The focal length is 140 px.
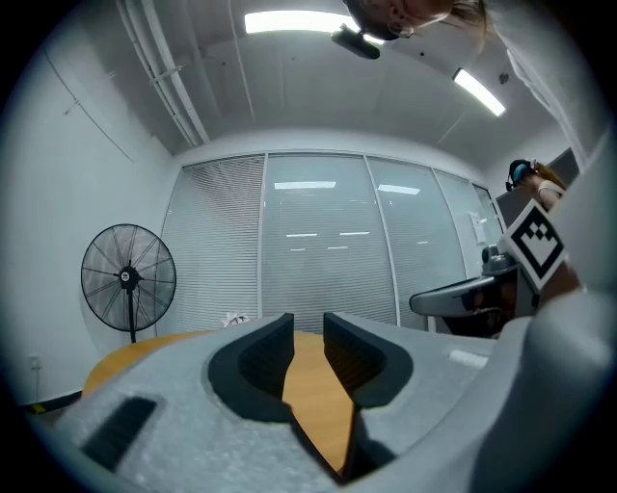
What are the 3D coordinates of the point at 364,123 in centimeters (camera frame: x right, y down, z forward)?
(85.4, -176.4, 176.5)

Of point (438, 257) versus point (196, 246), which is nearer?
point (196, 246)

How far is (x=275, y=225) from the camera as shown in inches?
47.56

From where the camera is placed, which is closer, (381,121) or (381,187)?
(381,187)

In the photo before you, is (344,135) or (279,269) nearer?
(279,269)

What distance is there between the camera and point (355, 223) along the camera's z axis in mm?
1271

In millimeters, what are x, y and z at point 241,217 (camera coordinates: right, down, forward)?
(-590, -205, 1212)

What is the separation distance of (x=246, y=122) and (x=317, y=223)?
1.813 metres

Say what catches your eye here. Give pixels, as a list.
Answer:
- standing fan (128, 280)

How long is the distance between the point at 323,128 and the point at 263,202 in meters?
1.345

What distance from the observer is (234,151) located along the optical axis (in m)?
1.440

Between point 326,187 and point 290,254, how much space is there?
741 millimetres

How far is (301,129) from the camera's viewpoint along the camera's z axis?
160.8 cm

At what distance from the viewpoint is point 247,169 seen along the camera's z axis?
137.6 centimetres

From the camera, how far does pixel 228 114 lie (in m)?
1.668

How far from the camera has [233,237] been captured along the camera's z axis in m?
1.152

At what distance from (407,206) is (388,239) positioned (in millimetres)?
515

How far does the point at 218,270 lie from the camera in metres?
1.061
